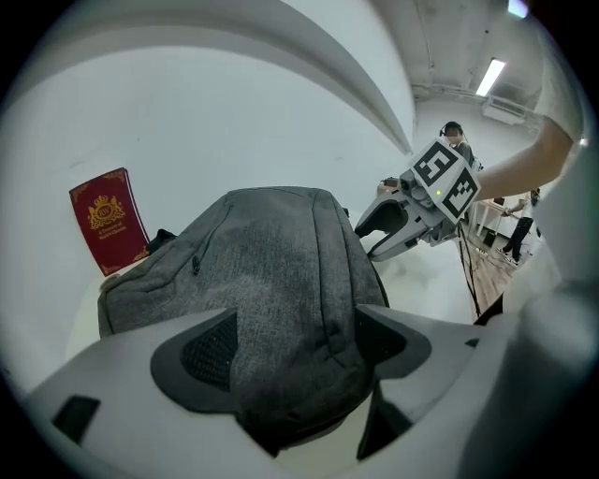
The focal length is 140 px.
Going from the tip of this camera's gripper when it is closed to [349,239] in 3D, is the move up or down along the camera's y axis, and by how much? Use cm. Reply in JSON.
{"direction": "up", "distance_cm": 5.4}

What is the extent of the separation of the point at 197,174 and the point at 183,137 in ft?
0.361

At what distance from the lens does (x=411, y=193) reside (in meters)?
0.170

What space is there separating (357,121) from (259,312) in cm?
119.8

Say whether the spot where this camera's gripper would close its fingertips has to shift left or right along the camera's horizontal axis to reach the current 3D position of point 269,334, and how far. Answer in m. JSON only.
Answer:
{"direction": "left", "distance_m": 0.034}

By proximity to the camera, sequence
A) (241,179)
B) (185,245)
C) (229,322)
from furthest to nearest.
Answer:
(241,179) > (185,245) > (229,322)

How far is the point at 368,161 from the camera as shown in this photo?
107.6cm

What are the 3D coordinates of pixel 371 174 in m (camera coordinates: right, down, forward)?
(0.708, -0.636, 1.218)

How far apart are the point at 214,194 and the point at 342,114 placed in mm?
819

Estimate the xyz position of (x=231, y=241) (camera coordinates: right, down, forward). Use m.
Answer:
(-0.098, 0.003, 0.196)

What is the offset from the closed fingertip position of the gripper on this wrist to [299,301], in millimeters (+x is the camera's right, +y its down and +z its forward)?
(-7, 8, 22)

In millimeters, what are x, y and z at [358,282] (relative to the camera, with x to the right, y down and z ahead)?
(63, 45, 138)

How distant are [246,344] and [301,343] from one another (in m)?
0.047

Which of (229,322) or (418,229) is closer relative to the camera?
(229,322)

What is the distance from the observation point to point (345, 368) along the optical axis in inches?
3.29

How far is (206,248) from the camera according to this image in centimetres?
20.1

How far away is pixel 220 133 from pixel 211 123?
37mm

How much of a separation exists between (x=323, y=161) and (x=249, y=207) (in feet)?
1.957

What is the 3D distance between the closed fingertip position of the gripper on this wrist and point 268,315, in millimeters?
44

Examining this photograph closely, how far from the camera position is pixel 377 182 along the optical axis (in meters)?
1.442

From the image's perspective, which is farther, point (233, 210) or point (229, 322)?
point (233, 210)

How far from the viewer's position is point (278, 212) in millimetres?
218

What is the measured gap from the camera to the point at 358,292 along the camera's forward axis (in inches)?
5.11

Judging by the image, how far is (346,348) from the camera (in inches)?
3.72

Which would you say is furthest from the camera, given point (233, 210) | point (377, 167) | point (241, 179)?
point (377, 167)

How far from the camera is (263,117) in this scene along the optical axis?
15.16 inches
